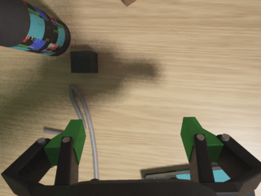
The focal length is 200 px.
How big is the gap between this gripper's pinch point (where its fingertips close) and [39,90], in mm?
184

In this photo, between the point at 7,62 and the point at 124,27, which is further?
the point at 7,62

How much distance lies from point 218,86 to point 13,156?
298mm

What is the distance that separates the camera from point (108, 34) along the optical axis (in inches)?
9.71

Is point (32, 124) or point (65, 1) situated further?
point (32, 124)

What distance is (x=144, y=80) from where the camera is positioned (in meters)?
0.24

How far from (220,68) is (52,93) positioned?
216 millimetres

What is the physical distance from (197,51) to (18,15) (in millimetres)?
185

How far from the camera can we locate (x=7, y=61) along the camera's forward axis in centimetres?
27.6

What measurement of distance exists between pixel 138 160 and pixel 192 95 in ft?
0.35

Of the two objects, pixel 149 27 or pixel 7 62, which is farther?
pixel 7 62

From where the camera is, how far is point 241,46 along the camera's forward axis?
0.725 ft

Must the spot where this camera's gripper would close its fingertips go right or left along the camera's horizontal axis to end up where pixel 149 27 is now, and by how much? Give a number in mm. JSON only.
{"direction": "right", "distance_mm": 22}

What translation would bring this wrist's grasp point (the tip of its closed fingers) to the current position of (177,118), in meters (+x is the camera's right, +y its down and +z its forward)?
(0.056, 0.005, 0.098)

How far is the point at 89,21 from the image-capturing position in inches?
9.81

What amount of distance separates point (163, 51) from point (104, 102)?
0.10 metres

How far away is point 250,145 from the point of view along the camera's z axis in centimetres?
22.9

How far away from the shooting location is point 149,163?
0.829 ft

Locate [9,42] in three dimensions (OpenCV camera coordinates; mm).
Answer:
(-108, -49, 175)

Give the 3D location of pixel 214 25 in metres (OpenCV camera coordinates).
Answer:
(0.096, -0.082, 0.224)

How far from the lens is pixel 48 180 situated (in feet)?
0.93

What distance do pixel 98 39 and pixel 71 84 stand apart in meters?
0.07

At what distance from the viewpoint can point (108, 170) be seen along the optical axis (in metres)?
0.26

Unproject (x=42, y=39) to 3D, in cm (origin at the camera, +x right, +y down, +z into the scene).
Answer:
(-9.1, -6.1, 20.4)
